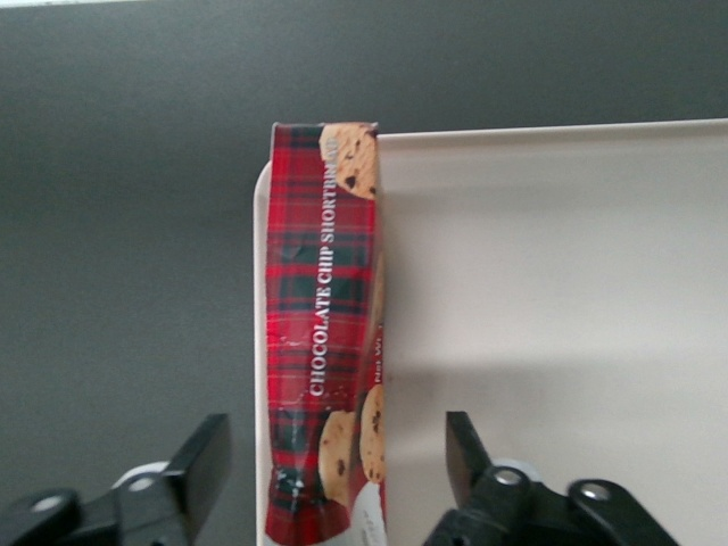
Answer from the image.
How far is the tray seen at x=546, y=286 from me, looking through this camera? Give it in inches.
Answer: 9.2
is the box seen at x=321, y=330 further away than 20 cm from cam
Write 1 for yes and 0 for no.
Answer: 0
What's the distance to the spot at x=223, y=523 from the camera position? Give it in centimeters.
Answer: 22.1
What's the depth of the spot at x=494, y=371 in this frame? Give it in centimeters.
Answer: 22.7
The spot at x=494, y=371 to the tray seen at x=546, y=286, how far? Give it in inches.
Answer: 2.1
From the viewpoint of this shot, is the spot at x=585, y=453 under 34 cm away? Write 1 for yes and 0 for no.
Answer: 1
